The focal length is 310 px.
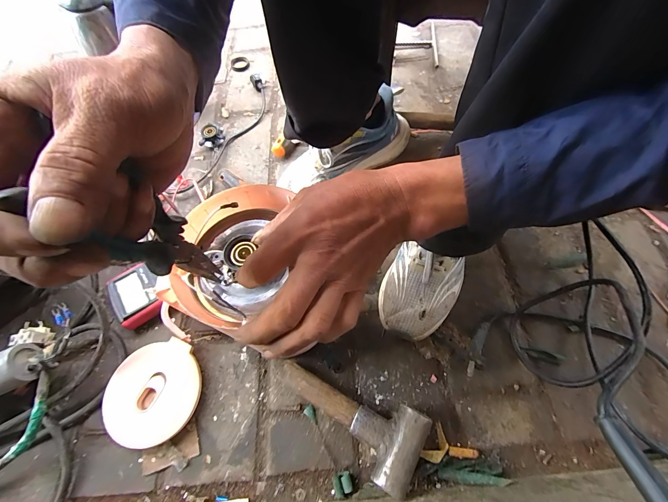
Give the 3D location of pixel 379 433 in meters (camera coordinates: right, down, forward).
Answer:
(0.054, 0.216, 0.367)

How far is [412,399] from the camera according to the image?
16.08 inches

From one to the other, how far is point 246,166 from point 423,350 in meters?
0.464

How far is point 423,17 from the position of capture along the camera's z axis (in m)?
0.455

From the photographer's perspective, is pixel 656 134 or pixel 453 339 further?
pixel 453 339

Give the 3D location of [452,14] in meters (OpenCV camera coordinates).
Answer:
(0.169, -0.338, 0.443)

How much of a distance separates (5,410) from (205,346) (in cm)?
27.4

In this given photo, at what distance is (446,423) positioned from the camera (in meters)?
0.396

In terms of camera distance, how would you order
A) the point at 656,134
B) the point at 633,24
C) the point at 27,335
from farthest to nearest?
the point at 27,335 > the point at 656,134 > the point at 633,24

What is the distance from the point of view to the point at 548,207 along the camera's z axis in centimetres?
21.4

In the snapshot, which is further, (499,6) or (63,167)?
(499,6)

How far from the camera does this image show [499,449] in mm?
381

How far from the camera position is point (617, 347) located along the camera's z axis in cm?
42.2

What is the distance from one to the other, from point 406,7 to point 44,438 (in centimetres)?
78.1

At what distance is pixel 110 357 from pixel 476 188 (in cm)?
53.3

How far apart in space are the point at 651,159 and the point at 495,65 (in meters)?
0.113

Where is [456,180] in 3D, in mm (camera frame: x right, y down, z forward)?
(88, -51, 222)

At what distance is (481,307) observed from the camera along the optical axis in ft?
1.518

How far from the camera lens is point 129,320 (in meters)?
0.449

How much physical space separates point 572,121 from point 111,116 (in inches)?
9.99

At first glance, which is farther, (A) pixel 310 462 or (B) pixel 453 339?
(B) pixel 453 339

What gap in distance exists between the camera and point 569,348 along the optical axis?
0.429 m

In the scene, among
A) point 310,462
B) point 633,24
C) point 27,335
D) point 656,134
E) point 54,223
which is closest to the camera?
point 54,223
